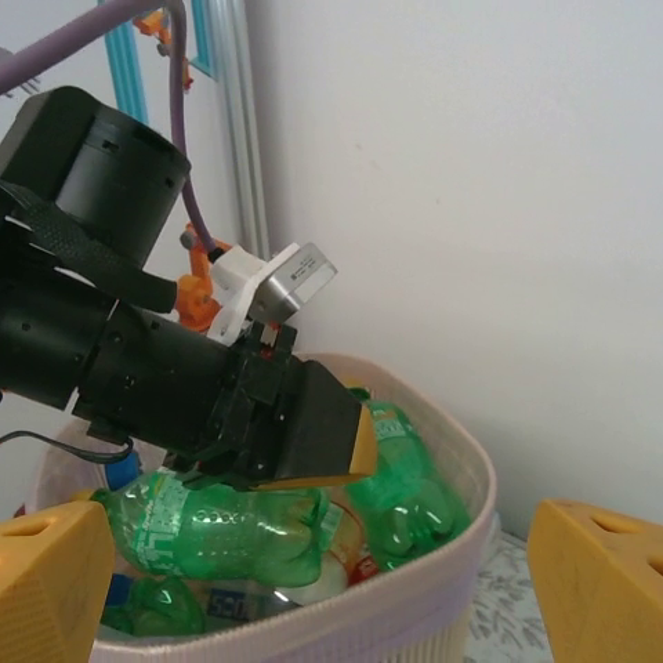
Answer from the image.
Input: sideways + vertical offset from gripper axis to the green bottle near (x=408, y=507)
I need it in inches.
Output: right: 2.0 inches, down: 6.0 inches
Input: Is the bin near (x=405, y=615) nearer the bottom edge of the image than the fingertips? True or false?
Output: true
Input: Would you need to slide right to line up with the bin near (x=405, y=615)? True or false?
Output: true
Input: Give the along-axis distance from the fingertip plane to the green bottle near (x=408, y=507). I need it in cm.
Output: 16.2 centimeters
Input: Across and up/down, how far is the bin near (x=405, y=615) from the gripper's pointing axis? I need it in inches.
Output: right: 1.7 inches, down: 6.5 inches
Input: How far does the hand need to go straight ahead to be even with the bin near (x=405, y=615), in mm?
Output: 104 millimeters
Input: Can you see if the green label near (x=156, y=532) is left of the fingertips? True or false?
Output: true
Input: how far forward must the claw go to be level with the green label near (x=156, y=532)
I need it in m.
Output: 0.150 meters
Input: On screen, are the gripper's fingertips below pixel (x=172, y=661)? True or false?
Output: false
